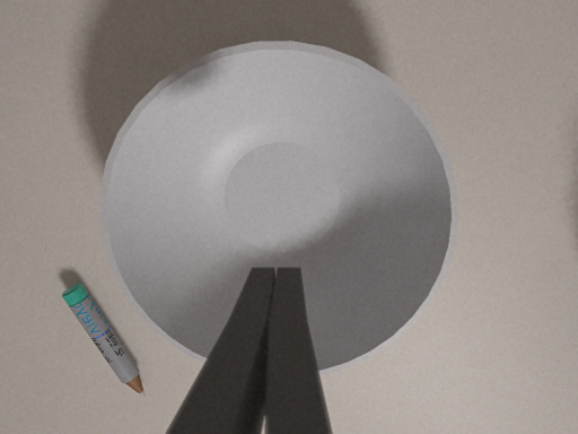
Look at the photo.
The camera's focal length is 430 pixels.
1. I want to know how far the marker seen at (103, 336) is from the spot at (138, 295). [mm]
about 77 mm
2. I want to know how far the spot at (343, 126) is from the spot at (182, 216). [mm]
about 96 mm
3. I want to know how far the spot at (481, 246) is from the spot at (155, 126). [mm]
about 189 mm
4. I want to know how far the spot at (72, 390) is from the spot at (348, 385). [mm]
about 183 mm
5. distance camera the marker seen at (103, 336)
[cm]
about 25.6 cm
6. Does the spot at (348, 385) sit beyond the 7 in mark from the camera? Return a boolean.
true
